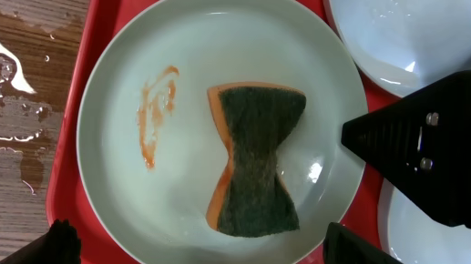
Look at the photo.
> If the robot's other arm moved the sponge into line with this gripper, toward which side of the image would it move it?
left
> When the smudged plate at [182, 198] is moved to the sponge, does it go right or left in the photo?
right
